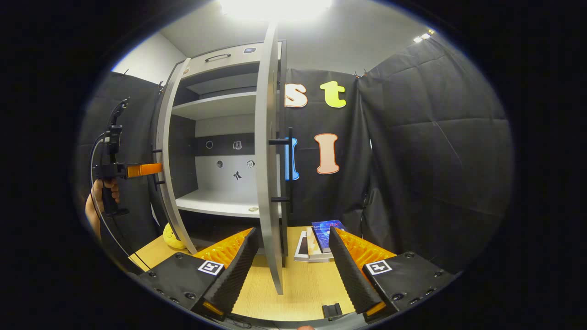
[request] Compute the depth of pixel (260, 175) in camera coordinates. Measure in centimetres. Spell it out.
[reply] Eighteen centimetres
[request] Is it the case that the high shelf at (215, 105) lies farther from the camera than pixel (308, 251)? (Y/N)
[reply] N
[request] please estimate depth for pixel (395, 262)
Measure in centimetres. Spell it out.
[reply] Six centimetres
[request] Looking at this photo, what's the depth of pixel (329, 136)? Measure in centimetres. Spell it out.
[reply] Ninety-two centimetres
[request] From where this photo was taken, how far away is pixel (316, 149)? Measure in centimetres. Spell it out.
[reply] Ninety-two centimetres
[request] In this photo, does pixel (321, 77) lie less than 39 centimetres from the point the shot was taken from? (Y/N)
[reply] N
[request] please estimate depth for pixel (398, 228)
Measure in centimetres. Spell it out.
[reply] Sixty centimetres
